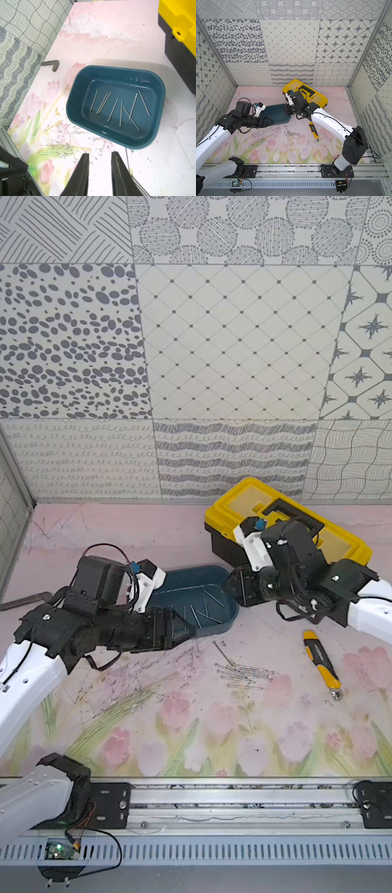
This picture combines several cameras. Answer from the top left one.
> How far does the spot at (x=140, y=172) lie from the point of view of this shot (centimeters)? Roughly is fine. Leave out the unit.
26
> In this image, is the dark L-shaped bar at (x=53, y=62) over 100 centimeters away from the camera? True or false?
false
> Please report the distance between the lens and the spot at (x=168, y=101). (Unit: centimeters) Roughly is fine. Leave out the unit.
27
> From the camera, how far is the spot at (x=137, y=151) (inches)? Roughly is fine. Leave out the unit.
11
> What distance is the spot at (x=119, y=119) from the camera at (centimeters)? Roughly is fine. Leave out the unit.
31
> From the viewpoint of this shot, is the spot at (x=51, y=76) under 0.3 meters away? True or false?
false
